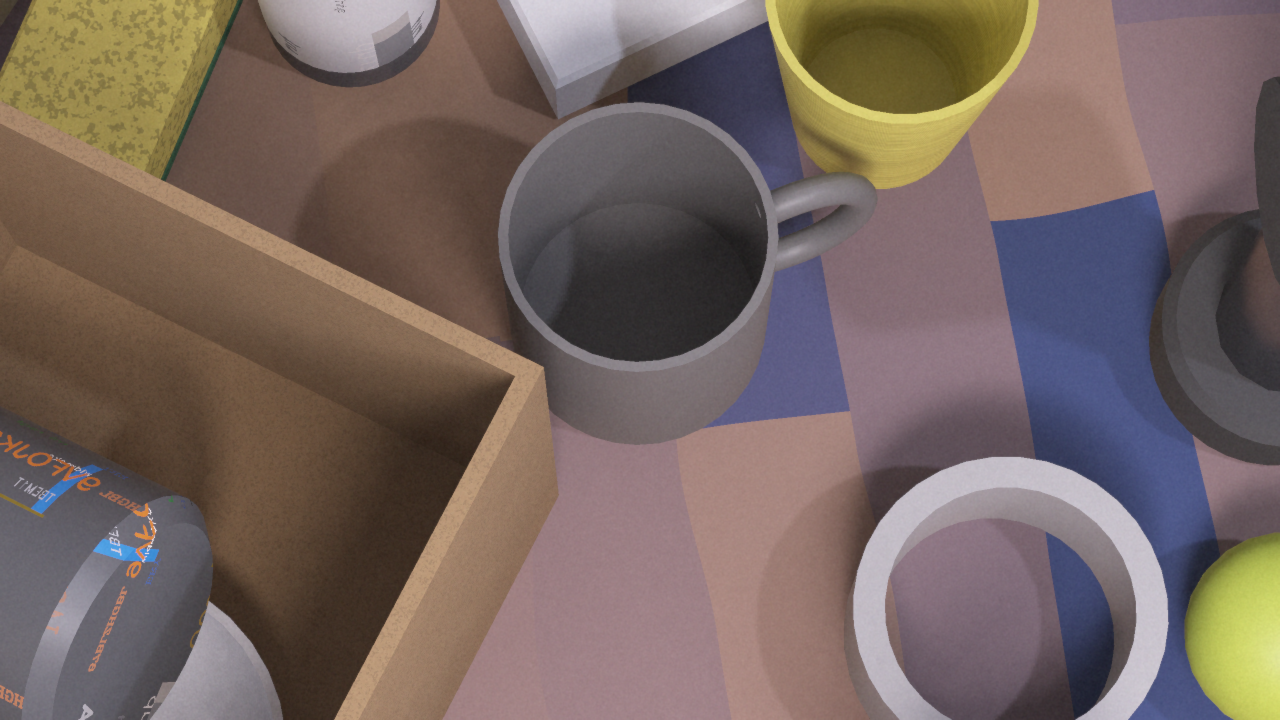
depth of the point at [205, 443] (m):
1.05
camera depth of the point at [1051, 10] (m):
1.09
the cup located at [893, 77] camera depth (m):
1.08
